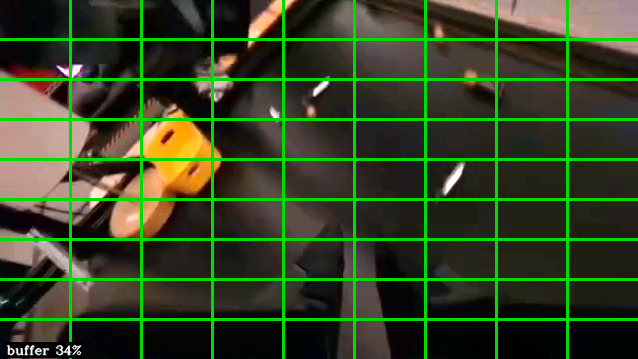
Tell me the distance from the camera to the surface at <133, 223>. About 0.554 m.
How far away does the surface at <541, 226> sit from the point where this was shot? About 0.285 m.
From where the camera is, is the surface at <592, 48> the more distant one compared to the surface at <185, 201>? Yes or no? No.
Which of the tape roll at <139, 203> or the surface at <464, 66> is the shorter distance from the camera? The surface at <464, 66>.
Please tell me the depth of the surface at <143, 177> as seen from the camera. About 0.609 m.
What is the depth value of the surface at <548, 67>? About 0.351 m.
